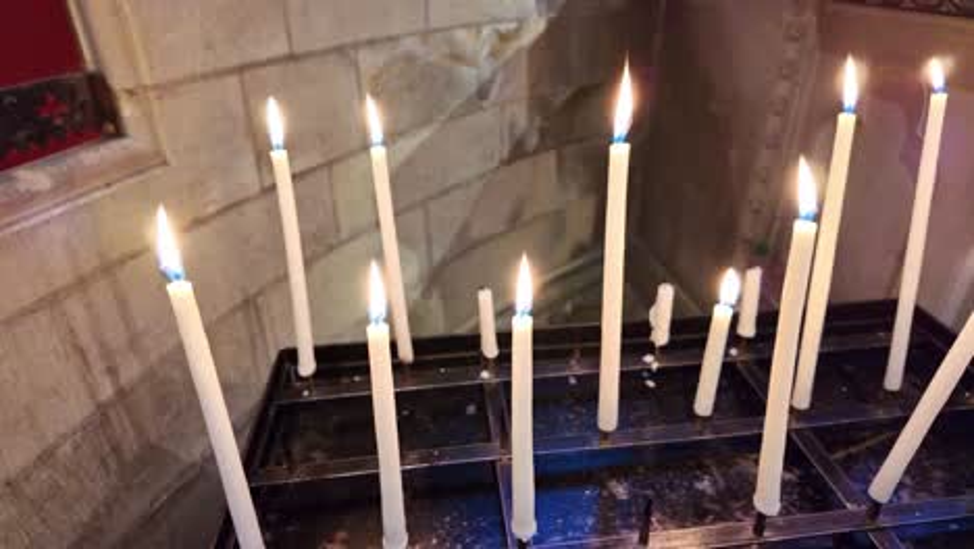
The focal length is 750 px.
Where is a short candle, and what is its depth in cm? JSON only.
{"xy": [716, 344], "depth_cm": 50.8}
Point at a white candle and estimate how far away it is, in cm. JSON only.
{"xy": [614, 254], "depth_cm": 45.6}
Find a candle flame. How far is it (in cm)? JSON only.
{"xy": [623, 107], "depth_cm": 43.6}
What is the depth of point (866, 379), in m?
0.599
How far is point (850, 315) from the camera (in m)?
0.647
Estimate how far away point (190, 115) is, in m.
0.586
